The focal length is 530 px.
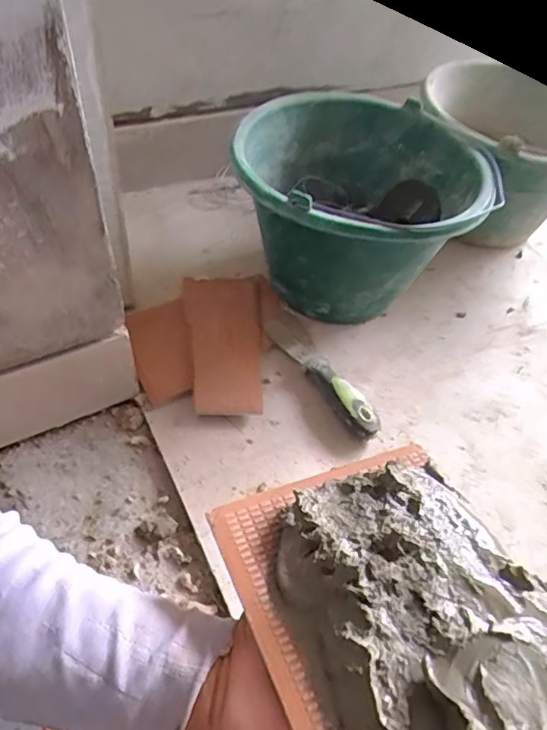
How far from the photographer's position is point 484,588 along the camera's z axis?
0.803ft

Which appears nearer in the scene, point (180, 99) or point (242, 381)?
point (242, 381)

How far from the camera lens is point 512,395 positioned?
1.916ft

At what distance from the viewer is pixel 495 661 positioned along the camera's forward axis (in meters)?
0.199

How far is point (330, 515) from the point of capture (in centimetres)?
26.5

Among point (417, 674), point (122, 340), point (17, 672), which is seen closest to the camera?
point (417, 674)

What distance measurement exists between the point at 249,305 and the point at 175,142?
0.274 meters

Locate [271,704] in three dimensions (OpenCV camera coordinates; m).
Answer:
(-0.001, 0.141, 0.222)

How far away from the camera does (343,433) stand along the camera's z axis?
52.5 cm

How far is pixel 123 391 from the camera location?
0.538 m

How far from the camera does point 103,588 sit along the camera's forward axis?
270 mm

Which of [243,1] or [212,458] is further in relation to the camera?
[243,1]

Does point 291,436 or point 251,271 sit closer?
point 291,436

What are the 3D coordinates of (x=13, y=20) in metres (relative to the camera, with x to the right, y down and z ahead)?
(-0.131, -0.173, 0.270)

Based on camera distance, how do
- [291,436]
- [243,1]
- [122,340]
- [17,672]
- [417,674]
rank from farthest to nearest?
[243,1] → [291,436] → [122,340] → [17,672] → [417,674]

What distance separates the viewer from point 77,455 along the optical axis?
51.7 cm

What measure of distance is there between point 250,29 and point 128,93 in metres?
0.169

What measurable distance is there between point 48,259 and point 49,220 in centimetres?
3.1

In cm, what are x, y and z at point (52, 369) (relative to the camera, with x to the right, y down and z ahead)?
(-19.2, 0.4, 46.5)

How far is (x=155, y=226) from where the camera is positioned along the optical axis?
716mm

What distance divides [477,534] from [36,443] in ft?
1.369

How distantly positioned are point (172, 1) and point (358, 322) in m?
0.447

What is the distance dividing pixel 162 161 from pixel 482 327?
47.5 centimetres
